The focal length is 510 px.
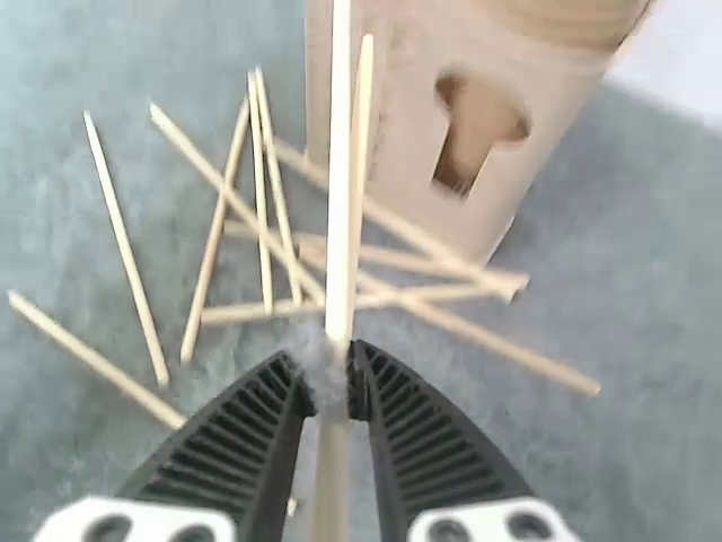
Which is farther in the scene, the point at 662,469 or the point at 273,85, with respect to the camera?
the point at 273,85

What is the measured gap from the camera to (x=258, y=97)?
0.373 metres

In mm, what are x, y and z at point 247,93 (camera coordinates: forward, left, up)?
(374, 91, 131)

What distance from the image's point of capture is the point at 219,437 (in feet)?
0.310

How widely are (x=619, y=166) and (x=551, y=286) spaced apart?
0.129 meters

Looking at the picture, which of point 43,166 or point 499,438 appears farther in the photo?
point 43,166

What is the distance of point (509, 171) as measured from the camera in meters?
0.246

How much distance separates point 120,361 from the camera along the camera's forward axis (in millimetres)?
272

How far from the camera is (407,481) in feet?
0.286

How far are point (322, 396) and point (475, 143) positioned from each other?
168 millimetres

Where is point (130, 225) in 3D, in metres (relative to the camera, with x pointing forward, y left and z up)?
(0.311, 0.148, 0.028)

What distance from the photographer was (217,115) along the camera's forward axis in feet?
1.181

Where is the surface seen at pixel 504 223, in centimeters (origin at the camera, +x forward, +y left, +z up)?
(29.0, -7.5, 2.8)

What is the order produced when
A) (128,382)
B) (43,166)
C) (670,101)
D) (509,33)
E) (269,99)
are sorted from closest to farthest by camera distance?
(509,33) < (128,382) < (43,166) < (269,99) < (670,101)

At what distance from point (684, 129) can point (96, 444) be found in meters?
0.470

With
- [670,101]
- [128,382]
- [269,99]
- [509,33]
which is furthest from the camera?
[670,101]

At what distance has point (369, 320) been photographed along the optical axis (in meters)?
0.302

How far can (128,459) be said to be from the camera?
25.1cm

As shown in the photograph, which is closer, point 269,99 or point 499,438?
point 499,438

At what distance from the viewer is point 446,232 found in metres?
0.308

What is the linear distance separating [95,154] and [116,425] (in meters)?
0.178

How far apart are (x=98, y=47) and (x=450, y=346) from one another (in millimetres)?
332

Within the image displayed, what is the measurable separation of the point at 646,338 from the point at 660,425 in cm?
5.4
